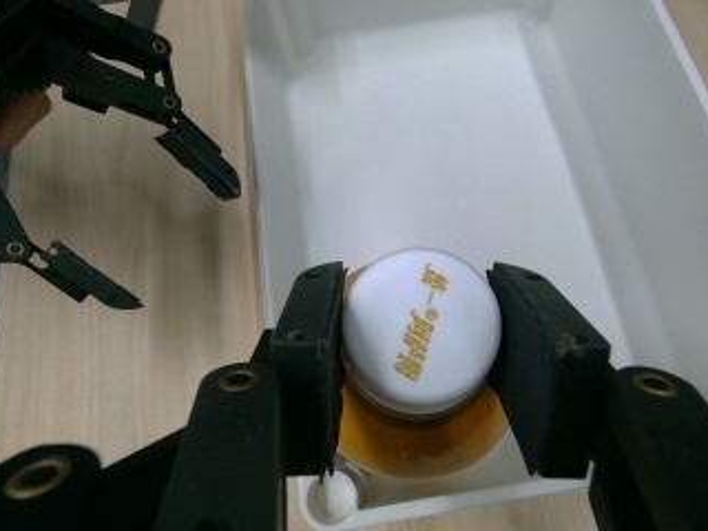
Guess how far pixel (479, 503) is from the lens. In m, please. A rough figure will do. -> Approximately 0.15 m.
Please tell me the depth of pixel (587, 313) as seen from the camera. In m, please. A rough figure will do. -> 0.25 m from the camera.
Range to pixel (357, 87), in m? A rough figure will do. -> I'd say 0.31 m.
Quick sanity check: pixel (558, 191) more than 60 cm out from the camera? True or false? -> false
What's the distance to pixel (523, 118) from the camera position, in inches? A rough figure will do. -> Roughly 12 in.
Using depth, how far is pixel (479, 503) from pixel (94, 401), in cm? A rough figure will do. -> Close to 20 cm.
